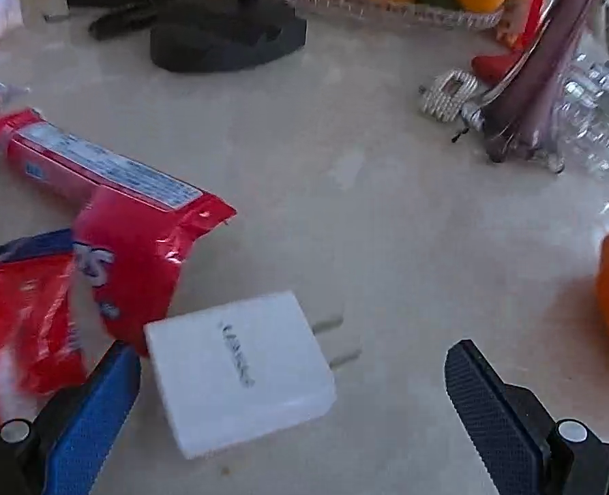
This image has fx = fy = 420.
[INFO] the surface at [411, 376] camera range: 14cm
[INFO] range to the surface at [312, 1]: 30cm
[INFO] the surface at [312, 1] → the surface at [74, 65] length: 19cm
